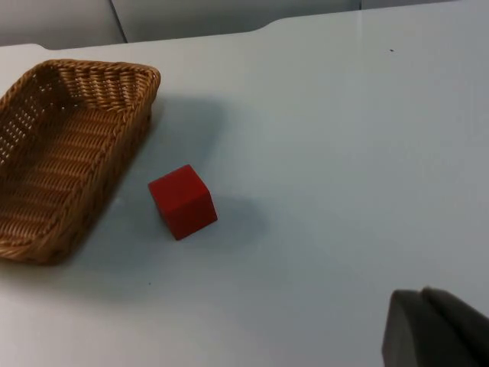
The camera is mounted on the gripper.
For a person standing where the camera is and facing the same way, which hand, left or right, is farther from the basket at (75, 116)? right
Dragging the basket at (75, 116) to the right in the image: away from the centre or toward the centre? toward the centre
